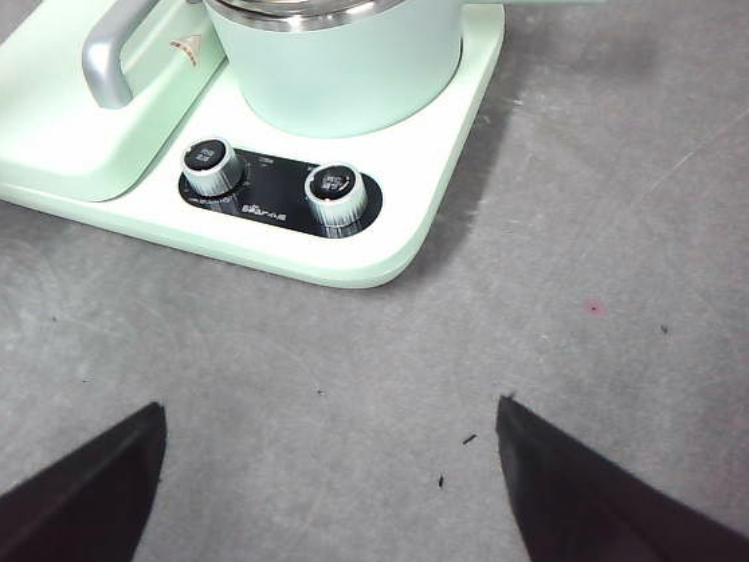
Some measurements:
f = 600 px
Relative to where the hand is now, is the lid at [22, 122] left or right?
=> left
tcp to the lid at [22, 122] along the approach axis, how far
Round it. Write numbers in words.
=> twelve inches
